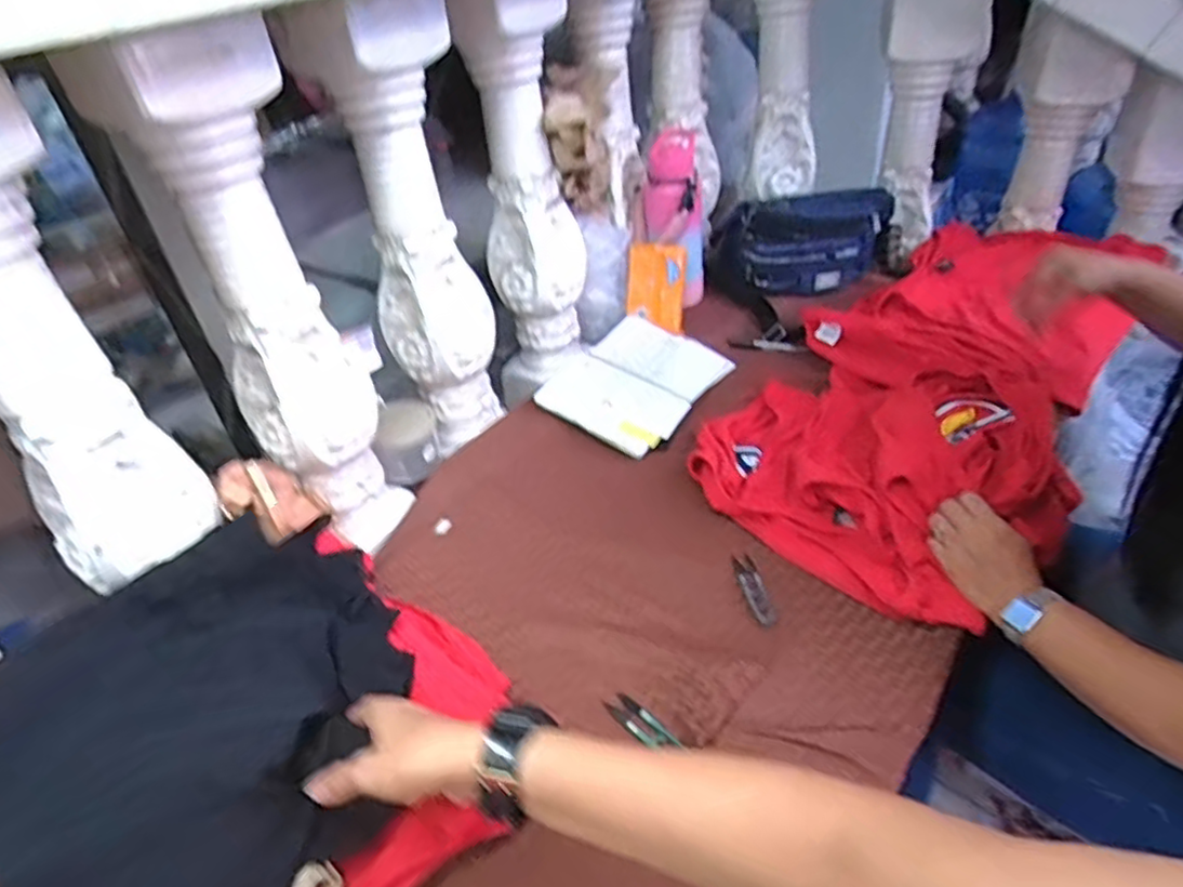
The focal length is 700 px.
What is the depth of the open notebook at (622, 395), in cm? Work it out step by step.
Opposite edges: (533, 400), (735, 366)
Real size: about 29.3 cm
Size in pixels = sqrt((735 - 533)^2 + (400 - 366)^2) = 205 px
Depth = focal length * real size / size in pixels = 700 * 29.3 / 205 = 100.0 cm
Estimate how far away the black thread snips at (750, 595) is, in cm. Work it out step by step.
Opposite edges: (736, 555), (769, 627)
Real size: about 8.3 cm
Size in pixels = sqrt((769 - 736)^2 + (627 - 555)^2) = 79 px
Depth = focal length * real size / size in pixels = 700 * 8.3 / 79 = 73.5 cm
